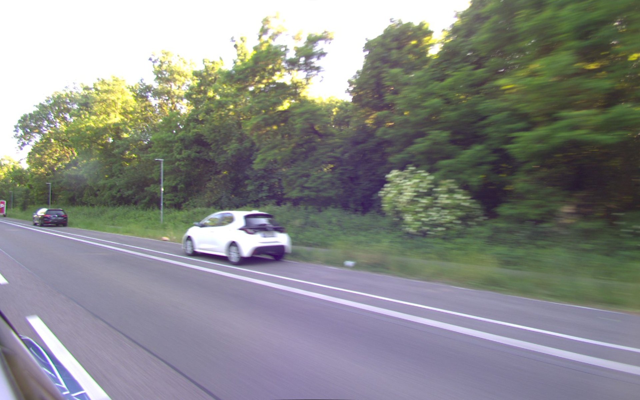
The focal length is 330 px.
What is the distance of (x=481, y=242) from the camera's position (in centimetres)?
1084

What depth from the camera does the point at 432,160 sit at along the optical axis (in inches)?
527

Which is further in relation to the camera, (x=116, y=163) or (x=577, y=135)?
(x=116, y=163)

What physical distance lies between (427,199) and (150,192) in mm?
32299

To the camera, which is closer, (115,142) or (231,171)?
(231,171)

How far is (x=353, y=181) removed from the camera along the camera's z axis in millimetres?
19954

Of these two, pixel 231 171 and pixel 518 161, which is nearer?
pixel 518 161

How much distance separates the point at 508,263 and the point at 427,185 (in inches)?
150

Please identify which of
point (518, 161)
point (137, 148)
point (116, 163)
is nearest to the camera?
point (518, 161)

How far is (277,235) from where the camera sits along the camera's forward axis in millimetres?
9529

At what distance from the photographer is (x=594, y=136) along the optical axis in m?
7.84

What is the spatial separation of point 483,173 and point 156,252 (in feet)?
38.5

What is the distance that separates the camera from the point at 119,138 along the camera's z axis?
41.8 m

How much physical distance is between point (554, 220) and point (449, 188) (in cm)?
319

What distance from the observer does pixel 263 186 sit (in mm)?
27584

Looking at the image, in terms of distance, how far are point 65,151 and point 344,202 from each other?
2479 inches

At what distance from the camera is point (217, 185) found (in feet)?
92.9

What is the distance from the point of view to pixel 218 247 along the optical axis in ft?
31.6

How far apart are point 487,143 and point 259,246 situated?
29.9 feet

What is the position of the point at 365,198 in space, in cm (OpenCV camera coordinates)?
(264, -1, 1755)

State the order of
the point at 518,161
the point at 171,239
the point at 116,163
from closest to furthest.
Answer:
1. the point at 518,161
2. the point at 171,239
3. the point at 116,163

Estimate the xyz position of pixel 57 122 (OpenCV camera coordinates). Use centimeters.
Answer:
(-4541, -1310, 5863)

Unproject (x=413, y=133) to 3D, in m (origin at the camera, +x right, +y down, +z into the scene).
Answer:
(4.12, -2.65, 13.93)
